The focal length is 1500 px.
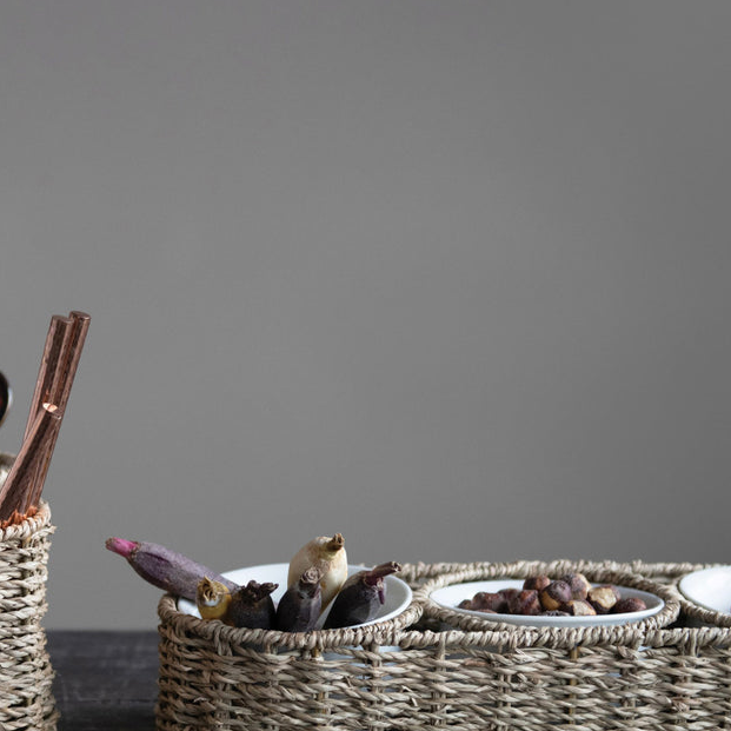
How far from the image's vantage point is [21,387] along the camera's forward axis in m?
2.24

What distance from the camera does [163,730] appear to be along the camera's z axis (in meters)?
1.03

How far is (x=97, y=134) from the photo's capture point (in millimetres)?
2162

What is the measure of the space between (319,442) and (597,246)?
0.50 metres

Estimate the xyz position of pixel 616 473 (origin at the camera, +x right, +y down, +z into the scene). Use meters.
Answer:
(0.37, 0.16, 2.25)

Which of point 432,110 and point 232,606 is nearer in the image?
point 232,606

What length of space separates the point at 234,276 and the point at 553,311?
1.55 ft

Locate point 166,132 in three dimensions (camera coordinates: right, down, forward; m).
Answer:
(-0.29, -0.34, 2.17)

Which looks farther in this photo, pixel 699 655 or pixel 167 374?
pixel 167 374

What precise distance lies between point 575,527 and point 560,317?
318mm

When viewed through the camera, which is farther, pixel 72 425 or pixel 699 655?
pixel 72 425

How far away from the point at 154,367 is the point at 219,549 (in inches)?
11.5

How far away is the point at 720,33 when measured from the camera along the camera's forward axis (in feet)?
7.13

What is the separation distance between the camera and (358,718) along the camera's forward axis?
0.97 metres

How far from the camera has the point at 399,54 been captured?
2.16m

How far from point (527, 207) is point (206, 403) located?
0.55 metres

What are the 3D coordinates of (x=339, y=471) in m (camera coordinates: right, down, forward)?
(-0.04, 0.16, 2.25)

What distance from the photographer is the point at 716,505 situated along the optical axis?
2250mm

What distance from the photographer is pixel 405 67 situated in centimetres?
217

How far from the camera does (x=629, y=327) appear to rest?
2227 mm

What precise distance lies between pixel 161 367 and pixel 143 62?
45 cm
